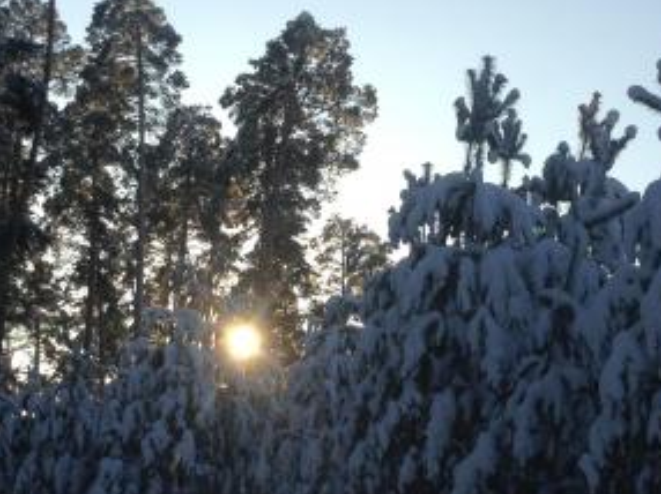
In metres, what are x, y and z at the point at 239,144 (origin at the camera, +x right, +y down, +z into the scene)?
(-2.68, -3.04, 29.14)

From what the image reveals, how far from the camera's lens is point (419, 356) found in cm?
999

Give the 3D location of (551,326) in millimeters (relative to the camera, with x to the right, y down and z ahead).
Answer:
(2183, 789, 9458)

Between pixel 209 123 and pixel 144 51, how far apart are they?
3310 millimetres

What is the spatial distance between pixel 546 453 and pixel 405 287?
224 centimetres

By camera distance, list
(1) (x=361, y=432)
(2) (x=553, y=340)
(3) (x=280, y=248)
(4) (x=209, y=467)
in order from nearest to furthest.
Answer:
(2) (x=553, y=340), (1) (x=361, y=432), (4) (x=209, y=467), (3) (x=280, y=248)

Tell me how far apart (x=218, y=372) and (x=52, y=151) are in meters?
11.9

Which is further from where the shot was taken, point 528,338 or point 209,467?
point 209,467

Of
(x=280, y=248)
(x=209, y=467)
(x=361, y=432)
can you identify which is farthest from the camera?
(x=280, y=248)

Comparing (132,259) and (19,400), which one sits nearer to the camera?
(19,400)

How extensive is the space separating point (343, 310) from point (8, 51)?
39.1ft

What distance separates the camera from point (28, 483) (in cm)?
1602

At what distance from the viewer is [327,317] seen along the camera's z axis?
14.6m

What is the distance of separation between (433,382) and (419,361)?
0.92ft

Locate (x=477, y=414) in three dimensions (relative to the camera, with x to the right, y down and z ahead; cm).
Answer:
(152, 173, 990)

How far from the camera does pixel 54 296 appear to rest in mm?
27998

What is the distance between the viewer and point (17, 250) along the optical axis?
73.8 ft

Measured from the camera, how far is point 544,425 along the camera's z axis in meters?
9.19

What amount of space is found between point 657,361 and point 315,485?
5.88 meters

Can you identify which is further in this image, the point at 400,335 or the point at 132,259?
the point at 132,259

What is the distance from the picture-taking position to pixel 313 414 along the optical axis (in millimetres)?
13991

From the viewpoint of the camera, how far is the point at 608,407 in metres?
7.85

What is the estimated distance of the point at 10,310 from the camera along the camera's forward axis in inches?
1055
